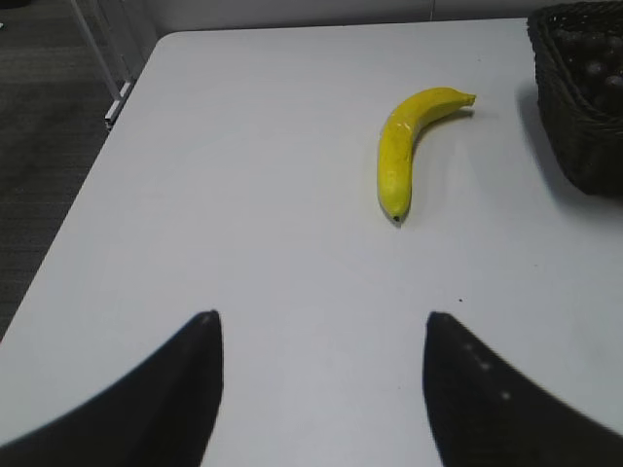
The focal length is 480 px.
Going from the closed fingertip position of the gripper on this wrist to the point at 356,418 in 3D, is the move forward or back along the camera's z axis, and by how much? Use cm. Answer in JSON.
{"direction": "forward", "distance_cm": 20.8}

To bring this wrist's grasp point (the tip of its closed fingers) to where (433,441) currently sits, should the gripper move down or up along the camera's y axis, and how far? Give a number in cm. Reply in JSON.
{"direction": "down", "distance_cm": 11.4}

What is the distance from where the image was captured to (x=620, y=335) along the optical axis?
13.77 inches

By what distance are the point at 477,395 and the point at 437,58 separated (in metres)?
0.551

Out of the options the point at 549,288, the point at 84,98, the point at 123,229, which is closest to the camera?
the point at 549,288

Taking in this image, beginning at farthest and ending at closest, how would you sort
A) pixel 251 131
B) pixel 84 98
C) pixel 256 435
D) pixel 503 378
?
pixel 84 98 > pixel 251 131 > pixel 256 435 > pixel 503 378

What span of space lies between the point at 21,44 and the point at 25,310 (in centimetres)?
212.4

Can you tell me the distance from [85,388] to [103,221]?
164 millimetres

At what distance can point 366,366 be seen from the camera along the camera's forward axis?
0.350 meters

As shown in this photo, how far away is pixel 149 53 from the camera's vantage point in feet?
2.338

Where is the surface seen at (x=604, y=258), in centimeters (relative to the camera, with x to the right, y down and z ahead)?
(23.6, 3.3, 39.0)

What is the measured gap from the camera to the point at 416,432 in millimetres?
320

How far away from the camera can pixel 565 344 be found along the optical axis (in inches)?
13.72

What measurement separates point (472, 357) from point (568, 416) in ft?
0.068

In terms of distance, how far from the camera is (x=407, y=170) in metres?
0.437

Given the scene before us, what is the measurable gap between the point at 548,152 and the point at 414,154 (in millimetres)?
127

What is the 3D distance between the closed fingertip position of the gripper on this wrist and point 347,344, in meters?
0.251

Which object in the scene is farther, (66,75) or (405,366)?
(66,75)

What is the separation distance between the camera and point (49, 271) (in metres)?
0.428

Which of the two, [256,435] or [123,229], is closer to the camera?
[256,435]

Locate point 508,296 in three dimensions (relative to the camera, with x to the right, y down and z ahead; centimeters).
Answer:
(15.3, 6.1, 37.5)

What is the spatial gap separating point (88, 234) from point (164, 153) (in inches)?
4.61

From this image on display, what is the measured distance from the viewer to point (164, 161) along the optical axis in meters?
0.504

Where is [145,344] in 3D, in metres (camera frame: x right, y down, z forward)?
(-0.129, 0.099, 0.374)

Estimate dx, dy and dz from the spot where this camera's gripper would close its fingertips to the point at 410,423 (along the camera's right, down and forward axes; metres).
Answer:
(0.064, 0.106, 0.203)

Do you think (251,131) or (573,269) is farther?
(251,131)

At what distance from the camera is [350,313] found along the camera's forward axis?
1.237 ft
